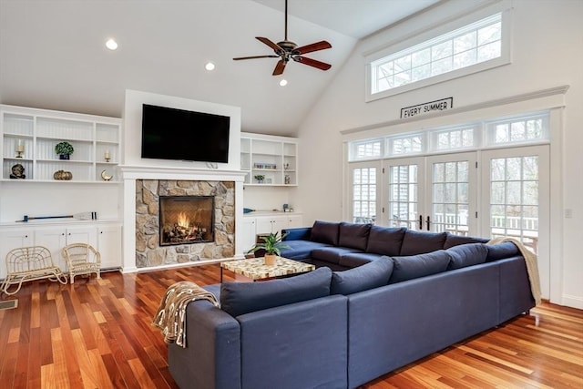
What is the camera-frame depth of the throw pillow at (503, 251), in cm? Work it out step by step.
Edges: (486, 259), (520, 252)
Actual span across the line of sight ≈ 37.6 cm
Span in pixels = sqrt((520 - 486)^2 + (259 - 252)^2) = 35 px
Focal length ≈ 350 px
Depth = focal length * actual span / span in pixels = 350 * 37.6 / 35 = 376.0 cm
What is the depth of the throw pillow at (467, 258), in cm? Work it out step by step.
Edges: (451, 258), (488, 251)
Actual span across the line of sight ≈ 36.6 cm
Span in pixels = sqrt((488 - 451)^2 + (258 - 251)^2) = 38 px
Depth = focal length * actual span / span in pixels = 350 * 36.6 / 38 = 337.1 cm
